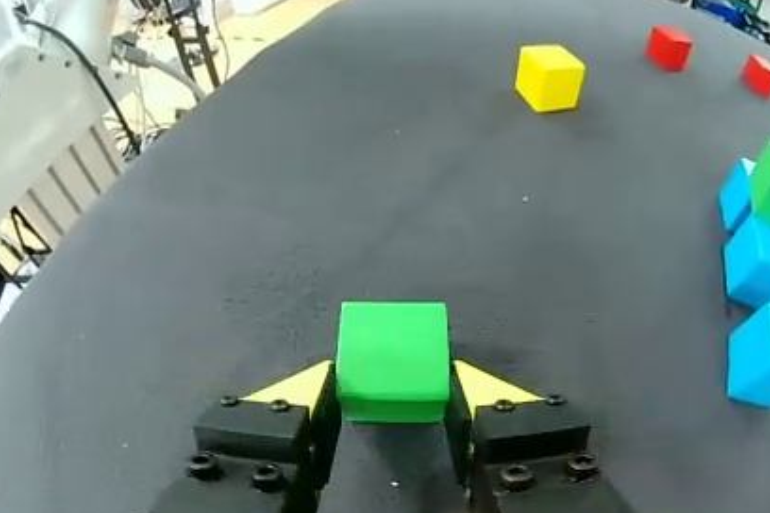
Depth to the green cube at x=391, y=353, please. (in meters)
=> about 0.102 meters
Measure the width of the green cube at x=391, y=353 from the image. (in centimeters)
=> about 2.9 centimeters
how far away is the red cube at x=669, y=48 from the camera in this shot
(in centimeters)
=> about 26.5 centimeters
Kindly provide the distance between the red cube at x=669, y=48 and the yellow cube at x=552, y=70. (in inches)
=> about 6.6 inches
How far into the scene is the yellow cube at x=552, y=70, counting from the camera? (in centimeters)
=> about 20.4 centimeters
